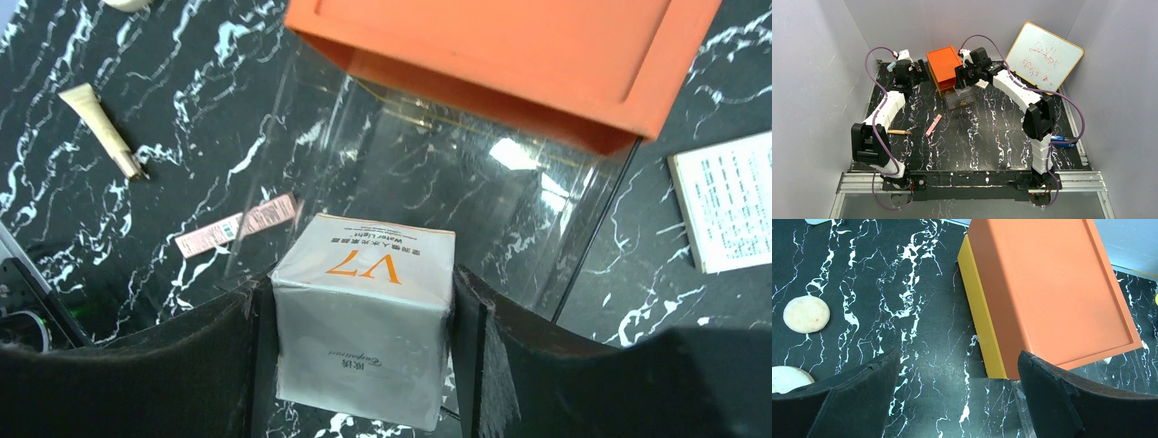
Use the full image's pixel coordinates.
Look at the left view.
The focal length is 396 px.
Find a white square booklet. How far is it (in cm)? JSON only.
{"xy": [729, 210], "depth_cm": 24.3}
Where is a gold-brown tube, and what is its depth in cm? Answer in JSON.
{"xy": [102, 130], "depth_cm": 39.5}
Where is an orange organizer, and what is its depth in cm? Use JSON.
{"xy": [510, 54], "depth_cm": 15.4}
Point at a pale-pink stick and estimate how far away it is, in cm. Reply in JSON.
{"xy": [239, 226], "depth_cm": 35.3}
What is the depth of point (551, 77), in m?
0.150
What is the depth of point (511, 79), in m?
0.152
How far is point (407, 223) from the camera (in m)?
0.321
